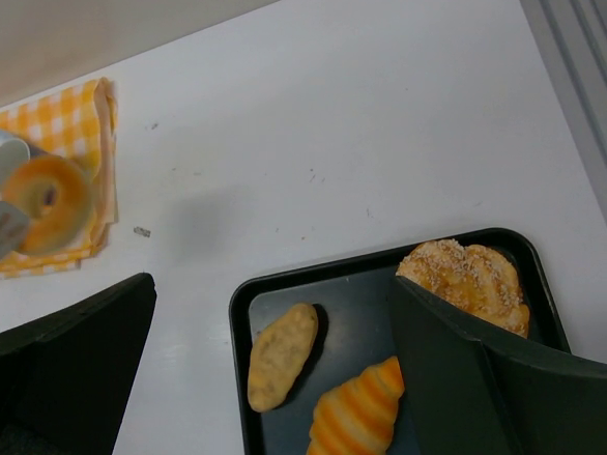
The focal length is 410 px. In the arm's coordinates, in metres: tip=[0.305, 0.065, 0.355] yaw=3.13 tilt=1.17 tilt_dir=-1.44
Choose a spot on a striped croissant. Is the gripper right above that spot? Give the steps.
Striped croissant: at (354, 415)
Where the gripper would land: (379, 326)
Error right in the picture ≈ -0.024 m
Error up in the picture ≈ -0.086 m
Picture right, in the arm's axes = (cos(yaw), sin(yaw)) = (cos(3.13), sin(3.13)) = (-1.000, 0.012)
Picture up, in the arm's axes = (-sin(yaw), cos(yaw)) = (-0.012, -1.000)
Move = error right × picture right + error up × picture up = -0.024 × (-1.000, 0.012) + (-0.086) × (-0.012, -1.000) = (0.025, 0.086) m
Goal = tip + move = (0.305, 0.065) + (0.025, 0.086) = (0.330, 0.151) m
Length of the move = √(0.025² + 0.086²) = 0.090 m
Lined up (within 0.02 m)? 0.090 ≥ 0.02, so no
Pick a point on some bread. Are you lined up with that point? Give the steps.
Bread: at (474, 278)
Where the gripper would land: (379, 326)
Error right in the picture ≈ 0.096 m
Error up in the picture ≈ 0.038 m
Picture right, in the arm's axes = (cos(yaw), sin(yaw)) = (cos(3.13), sin(3.13)) = (-1.000, 0.012)
Picture up, in the arm's axes = (-sin(yaw), cos(yaw)) = (-0.012, -1.000)
Move = error right × picture right + error up × picture up = 0.096 × (-1.000, 0.012) + 0.038 × (-0.012, -1.000) = (-0.096, -0.037) m
Goal = tip + move = (0.305, 0.065) + (-0.096, -0.037) = (0.209, 0.028) m
Length of the move = √((-0.096)² + (-0.037)²) = 0.103 m
Lined up (within 0.02 m)? 0.103 ≥ 0.02, so no
